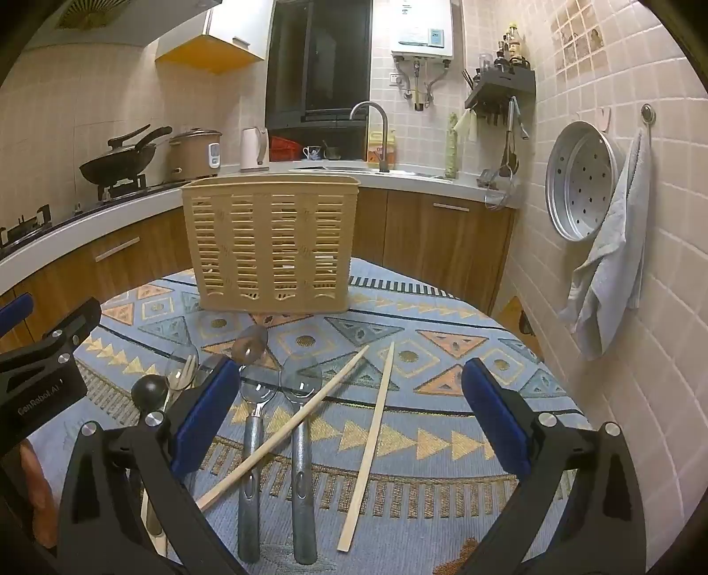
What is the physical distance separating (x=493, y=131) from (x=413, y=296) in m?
1.25

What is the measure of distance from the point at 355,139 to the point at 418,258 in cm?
91.5

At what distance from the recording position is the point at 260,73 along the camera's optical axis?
127.3 centimetres

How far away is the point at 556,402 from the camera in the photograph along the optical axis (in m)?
0.19

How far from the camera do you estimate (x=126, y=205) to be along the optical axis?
0.46m

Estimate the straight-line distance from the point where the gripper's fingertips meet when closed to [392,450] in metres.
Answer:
0.09

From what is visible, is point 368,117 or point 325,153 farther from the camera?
point 325,153

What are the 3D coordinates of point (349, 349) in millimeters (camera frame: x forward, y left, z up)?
(260, 3, -59)

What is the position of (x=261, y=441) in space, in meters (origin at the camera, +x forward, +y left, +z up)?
(0.163, 0.064, -0.108)

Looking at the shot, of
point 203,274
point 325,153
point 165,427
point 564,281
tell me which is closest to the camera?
point 165,427

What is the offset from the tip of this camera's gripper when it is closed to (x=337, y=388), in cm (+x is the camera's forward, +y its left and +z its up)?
(8.6, 1.3, -4.6)

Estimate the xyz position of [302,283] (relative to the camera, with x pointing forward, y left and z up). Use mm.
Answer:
(291, 54, 5)

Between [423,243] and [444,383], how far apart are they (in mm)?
899

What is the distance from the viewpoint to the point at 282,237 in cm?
26.1

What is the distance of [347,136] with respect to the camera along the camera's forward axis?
149.3 cm

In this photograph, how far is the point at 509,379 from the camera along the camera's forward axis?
22.7 centimetres

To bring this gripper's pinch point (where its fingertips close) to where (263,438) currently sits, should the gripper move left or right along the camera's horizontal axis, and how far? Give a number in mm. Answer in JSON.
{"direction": "left", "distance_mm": 64}

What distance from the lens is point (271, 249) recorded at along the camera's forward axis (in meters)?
0.27

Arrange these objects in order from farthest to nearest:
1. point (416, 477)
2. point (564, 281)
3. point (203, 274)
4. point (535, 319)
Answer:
point (535, 319), point (564, 281), point (203, 274), point (416, 477)

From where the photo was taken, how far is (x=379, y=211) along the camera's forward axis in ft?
3.42

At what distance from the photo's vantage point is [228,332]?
0.26m

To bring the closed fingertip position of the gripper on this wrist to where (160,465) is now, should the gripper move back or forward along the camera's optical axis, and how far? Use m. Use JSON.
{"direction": "back", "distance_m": 0.086}

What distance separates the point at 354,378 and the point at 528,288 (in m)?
0.78

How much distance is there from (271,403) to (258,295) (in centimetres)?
13.4

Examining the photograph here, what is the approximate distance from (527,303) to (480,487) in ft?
2.56

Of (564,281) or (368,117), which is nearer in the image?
(564,281)

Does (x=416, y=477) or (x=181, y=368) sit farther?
(x=181, y=368)
